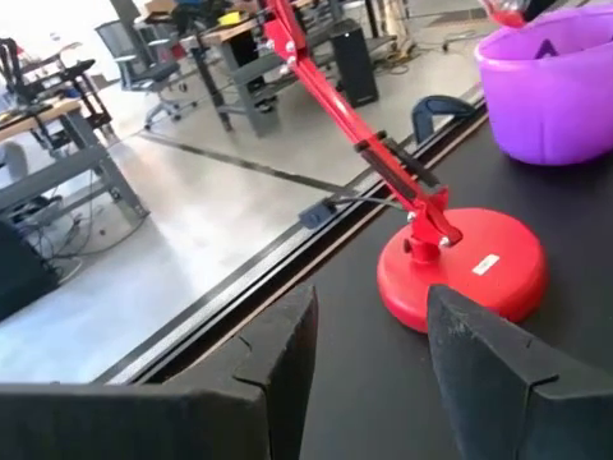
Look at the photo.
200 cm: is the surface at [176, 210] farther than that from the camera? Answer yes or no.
yes
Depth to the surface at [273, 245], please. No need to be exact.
It's 217 cm away.
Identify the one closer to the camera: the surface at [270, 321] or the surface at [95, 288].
Going with the surface at [270, 321].
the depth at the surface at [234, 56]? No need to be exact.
The camera is 333 cm from the surface at [234, 56].
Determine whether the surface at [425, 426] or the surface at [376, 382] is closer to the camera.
The surface at [425, 426], by the look of it.
